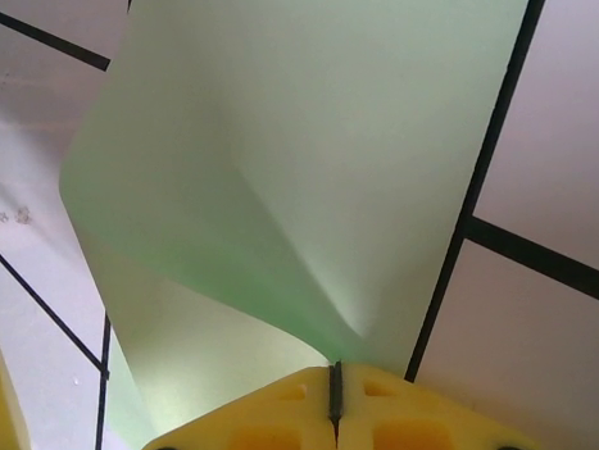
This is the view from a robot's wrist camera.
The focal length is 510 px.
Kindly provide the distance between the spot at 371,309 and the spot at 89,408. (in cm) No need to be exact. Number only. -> 14
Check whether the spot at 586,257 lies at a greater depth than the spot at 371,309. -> no
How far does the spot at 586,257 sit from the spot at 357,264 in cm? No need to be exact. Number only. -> 4
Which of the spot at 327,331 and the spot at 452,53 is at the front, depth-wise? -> spot at 452,53
